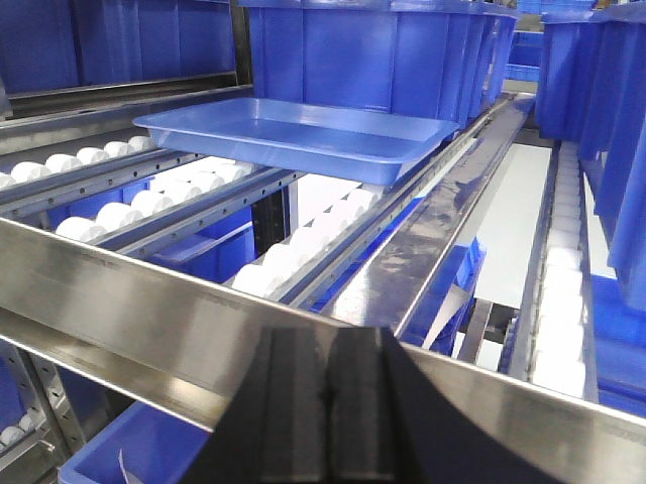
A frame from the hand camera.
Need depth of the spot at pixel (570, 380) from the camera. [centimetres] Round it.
The camera is 25cm from the spot at pixel (570, 380).
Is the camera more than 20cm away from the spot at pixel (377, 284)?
Yep
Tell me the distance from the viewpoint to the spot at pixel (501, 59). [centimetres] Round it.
Maybe 82cm.
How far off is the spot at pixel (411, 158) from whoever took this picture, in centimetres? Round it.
Roughly 46cm from the viewpoint.
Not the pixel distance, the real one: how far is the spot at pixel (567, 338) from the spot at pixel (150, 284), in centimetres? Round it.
Around 23cm, point to point.
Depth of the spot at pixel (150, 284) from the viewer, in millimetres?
Estimated at 272mm.
